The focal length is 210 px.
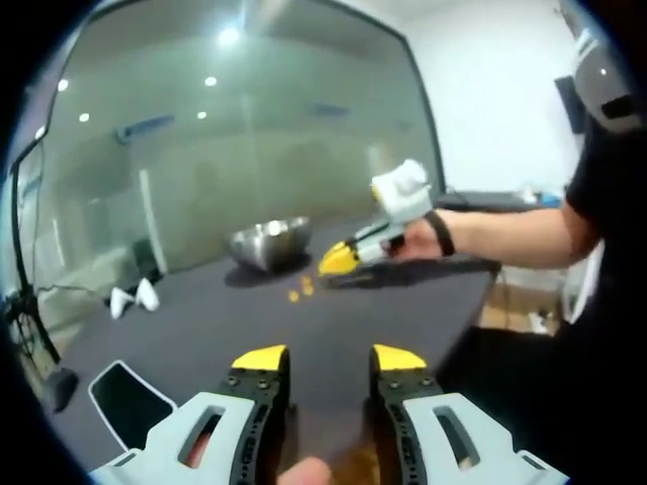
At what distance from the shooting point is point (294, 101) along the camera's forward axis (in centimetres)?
75.7

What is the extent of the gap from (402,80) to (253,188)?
1.306m

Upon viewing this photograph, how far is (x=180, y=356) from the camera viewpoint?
7.49 inches

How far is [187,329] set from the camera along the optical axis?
25.0 centimetres

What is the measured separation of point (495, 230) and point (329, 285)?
0.896 ft

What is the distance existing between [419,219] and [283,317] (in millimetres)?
226

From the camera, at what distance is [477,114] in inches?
41.73

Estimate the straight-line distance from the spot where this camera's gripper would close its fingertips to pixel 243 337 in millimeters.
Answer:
160

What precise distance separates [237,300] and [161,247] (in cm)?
49.4

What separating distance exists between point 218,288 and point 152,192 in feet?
1.539

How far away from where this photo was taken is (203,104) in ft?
1.809

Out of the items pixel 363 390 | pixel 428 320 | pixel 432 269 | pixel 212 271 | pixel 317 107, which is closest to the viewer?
pixel 363 390

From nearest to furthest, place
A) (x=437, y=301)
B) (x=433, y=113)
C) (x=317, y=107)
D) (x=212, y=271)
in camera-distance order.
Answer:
1. (x=437, y=301)
2. (x=212, y=271)
3. (x=317, y=107)
4. (x=433, y=113)

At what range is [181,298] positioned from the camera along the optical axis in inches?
14.25

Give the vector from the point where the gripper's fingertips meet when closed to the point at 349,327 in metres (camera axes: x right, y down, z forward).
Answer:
(0.024, 0.041, 0.103)

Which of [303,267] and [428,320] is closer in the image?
[428,320]

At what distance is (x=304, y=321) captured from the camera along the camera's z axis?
0.825ft

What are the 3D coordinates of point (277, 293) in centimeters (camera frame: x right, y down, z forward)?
(-8.7, 7.8, 34.0)

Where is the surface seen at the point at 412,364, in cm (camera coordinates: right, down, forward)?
(3.8, 5.4, 8.2)

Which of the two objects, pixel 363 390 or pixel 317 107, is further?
pixel 317 107

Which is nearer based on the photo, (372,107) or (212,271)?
(212,271)

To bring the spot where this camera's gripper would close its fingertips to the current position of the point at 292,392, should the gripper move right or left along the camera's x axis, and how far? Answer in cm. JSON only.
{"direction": "left", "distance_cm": 2.9}

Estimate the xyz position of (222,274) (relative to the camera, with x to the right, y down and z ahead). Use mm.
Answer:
(-267, 71, 482)

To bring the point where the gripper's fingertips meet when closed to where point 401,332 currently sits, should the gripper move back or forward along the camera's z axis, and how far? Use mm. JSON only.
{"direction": "forward", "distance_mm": 77}

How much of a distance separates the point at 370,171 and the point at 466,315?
3.198ft

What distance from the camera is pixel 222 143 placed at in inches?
25.03

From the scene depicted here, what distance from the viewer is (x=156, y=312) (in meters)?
0.304
